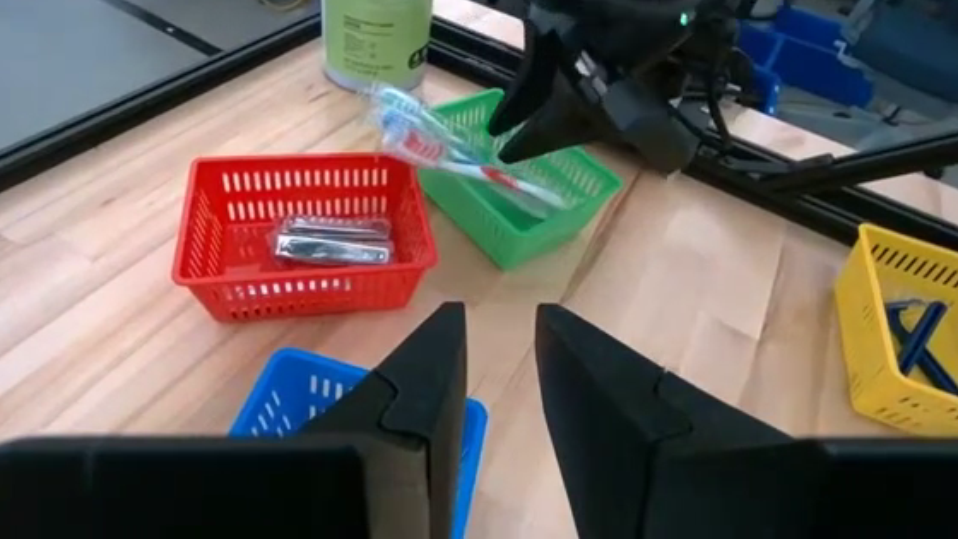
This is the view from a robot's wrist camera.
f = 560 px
Operator: Would a small pan to the right move the red basket at (252, 189) closer to the edge of the picture?
Robot: Yes.
Operator: Say the red basket at (252, 189) is blown rightward. Does it drift toward the middle or the edge of the image?
Robot: The middle.
